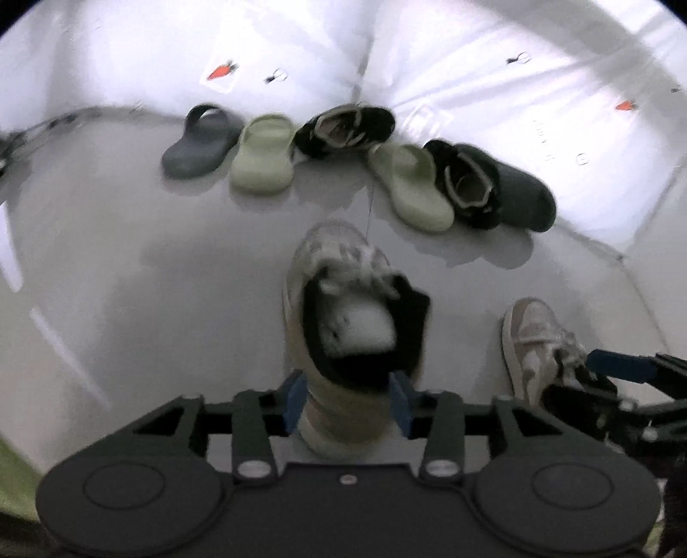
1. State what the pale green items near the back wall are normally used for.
Wearing on the feet
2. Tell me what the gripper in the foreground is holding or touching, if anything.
Its fingers are on either side of the heel of a light-coloured shoe, though it isn't clear whether they are touching it.
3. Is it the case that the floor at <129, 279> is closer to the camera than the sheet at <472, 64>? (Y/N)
Y
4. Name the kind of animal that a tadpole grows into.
A tadpole grows into an amphibian such as a frog or toad.
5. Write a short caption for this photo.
A gripper reaches toward a lace-up shoe, with clogs and other shoes lined up behind it.
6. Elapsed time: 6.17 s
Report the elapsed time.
6.17 s
